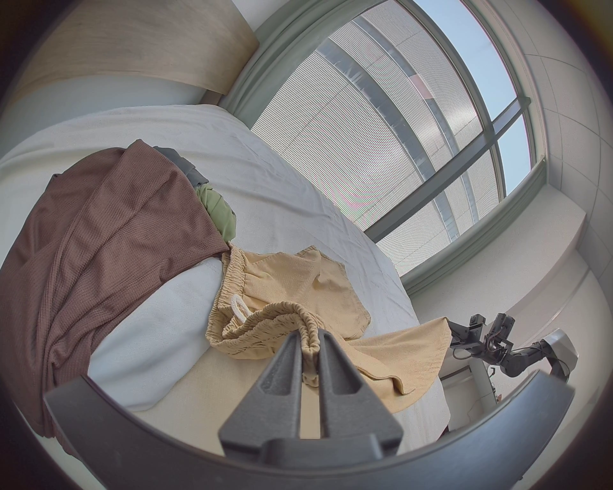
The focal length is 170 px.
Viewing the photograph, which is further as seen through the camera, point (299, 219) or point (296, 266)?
point (299, 219)

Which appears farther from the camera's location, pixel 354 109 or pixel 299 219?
pixel 354 109

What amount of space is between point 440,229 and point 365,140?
1225mm

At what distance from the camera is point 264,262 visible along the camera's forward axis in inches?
12.13

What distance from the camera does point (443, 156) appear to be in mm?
1091

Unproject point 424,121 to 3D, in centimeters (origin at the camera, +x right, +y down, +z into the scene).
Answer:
(92.2, -97.4, 92.5)

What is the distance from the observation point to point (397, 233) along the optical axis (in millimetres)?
1469

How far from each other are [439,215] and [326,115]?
1389 mm

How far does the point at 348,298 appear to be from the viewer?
486mm

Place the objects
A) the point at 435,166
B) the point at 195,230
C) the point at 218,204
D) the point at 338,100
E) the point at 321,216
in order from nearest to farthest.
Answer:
the point at 195,230, the point at 218,204, the point at 321,216, the point at 338,100, the point at 435,166

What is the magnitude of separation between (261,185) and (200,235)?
1.213ft

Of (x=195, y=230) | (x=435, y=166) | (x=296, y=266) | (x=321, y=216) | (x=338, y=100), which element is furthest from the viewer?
(x=435, y=166)

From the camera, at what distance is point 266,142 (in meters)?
1.029

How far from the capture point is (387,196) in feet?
4.383

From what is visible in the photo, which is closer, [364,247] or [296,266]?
[296,266]

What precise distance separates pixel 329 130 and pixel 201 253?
1.177m

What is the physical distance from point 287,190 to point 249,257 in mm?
457

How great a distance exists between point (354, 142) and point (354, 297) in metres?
1.078

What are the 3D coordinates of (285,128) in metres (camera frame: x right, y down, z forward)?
(-0.142, -0.795, 0.979)

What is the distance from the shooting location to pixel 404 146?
3.502 ft

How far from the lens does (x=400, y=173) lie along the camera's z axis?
1205mm

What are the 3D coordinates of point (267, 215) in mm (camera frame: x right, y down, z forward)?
(-107, -82, 448)

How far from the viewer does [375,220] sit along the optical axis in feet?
4.898
